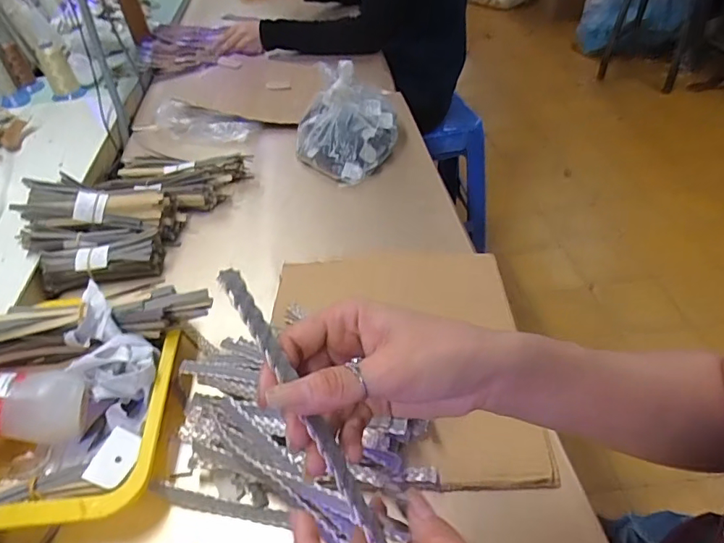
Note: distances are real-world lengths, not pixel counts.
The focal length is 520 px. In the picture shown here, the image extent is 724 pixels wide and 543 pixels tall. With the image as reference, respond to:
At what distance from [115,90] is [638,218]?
5.319ft

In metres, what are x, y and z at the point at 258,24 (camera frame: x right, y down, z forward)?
(-0.238, -0.565, 1.175)

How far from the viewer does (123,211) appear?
27.11 inches

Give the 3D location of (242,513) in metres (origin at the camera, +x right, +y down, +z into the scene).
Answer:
(-0.100, 0.201, 0.426)

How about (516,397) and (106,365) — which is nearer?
(516,397)

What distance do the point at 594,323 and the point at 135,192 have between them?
1.292 meters

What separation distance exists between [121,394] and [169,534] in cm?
13.5

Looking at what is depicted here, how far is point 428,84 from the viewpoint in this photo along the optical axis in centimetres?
137.2

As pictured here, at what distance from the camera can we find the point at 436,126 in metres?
1.485

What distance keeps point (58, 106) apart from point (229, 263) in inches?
25.53

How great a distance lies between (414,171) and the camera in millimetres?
796

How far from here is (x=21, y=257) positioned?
65.2 cm

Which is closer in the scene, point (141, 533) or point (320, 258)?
point (141, 533)

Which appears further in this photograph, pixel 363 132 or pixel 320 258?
pixel 363 132

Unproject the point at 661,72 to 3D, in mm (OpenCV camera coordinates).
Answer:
(1376, -917, 2460)

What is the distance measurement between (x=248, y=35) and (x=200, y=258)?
0.725 m

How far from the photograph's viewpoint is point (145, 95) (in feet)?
3.578

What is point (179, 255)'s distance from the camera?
0.679m

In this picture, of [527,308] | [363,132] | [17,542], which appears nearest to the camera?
[17,542]

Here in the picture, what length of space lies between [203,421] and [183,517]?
78 mm

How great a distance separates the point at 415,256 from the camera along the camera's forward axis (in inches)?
24.93

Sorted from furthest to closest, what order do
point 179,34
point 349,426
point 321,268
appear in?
point 179,34 → point 321,268 → point 349,426

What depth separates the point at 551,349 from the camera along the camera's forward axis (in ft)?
0.991
